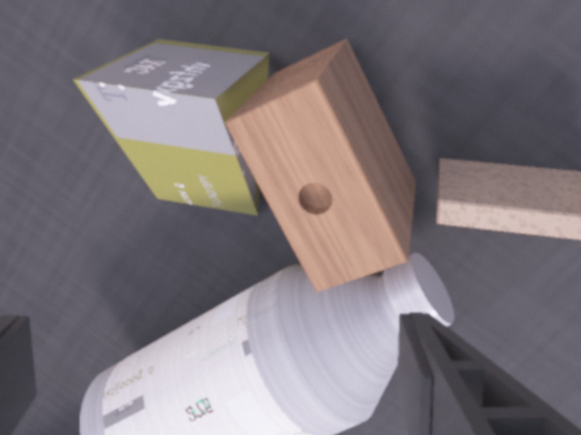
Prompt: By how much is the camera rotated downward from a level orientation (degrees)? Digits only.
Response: 62

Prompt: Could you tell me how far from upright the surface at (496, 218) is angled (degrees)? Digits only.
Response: 90

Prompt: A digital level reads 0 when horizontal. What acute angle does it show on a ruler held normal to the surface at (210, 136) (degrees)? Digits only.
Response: 46

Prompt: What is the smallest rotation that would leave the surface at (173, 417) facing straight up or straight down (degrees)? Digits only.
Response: 26

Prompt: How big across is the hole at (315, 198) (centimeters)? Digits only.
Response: 1

